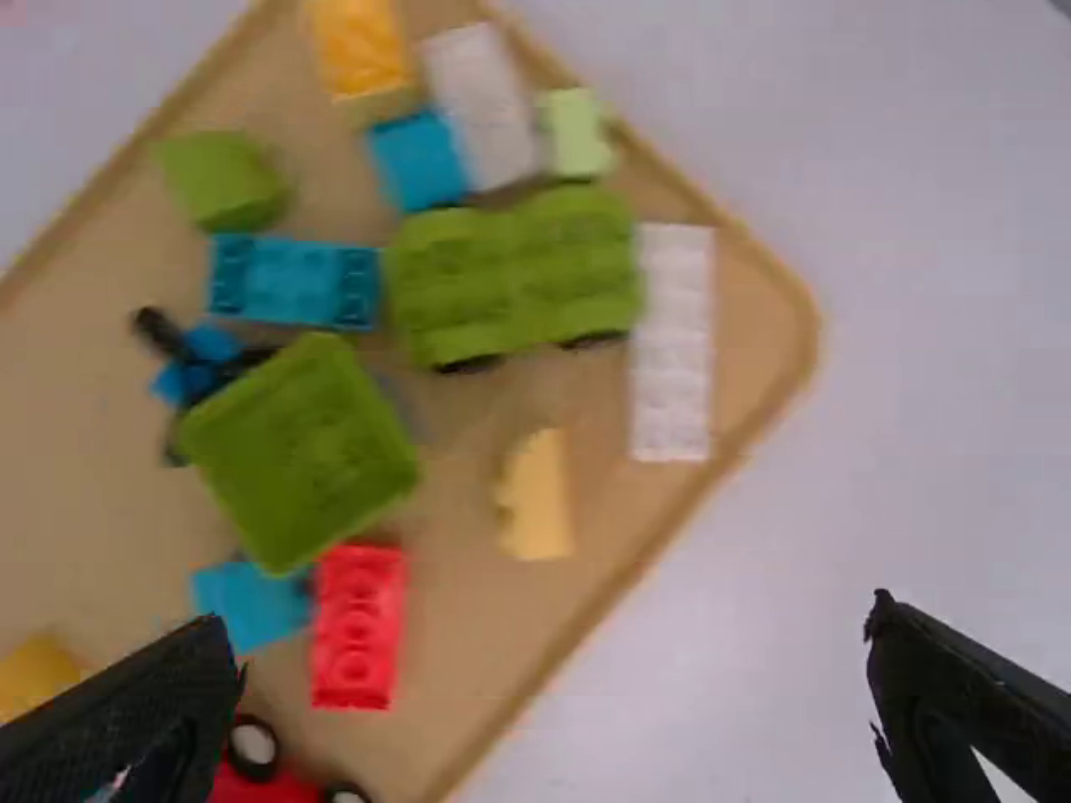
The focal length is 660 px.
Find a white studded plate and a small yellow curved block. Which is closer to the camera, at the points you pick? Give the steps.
White studded plate: at (671, 345), depth ≈ 26.6 cm
Small yellow curved block: at (538, 497), depth ≈ 24.1 cm
Compare the depths: 24.1 < 26.6
Answer: small yellow curved block
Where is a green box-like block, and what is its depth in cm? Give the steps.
Location: (302, 452)
Edges: (221, 506), (384, 395)
Size in pixels = √((384 - 221)² + (506 - 395)²) = 197 px
Physical size ≈ 6.7 cm
Depth = focal length × physical size / size in pixels = 660 × 6.7 / 197 = 22.4 cm
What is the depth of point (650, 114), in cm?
28.0
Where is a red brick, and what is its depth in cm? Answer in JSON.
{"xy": [357, 624], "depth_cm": 25.5}
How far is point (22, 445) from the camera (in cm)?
26.1
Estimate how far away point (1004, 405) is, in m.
0.285
